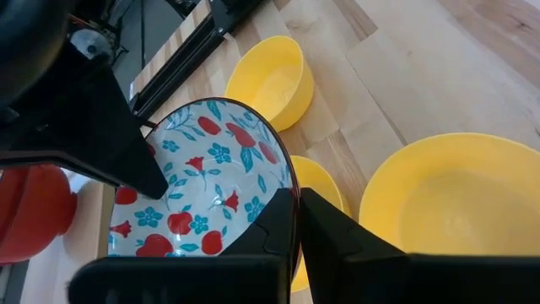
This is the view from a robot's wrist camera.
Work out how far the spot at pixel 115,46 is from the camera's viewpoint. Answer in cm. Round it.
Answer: 386 cm
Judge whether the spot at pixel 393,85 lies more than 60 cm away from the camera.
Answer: no
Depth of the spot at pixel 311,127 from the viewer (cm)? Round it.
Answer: 31 cm
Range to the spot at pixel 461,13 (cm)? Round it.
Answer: 24 cm
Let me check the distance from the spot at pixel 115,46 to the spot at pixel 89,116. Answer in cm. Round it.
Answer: 457 cm
